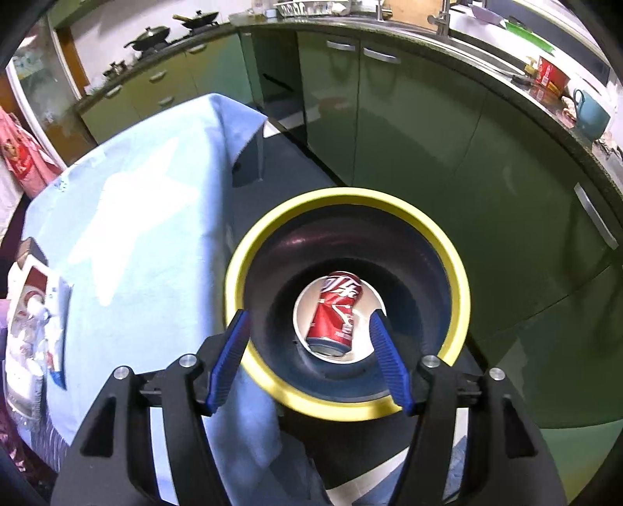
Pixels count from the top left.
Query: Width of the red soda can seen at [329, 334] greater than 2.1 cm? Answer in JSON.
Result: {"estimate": true}
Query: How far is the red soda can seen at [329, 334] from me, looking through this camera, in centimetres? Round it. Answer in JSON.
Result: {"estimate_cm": 28}
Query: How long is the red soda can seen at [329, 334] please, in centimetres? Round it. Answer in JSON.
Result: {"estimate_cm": 12}
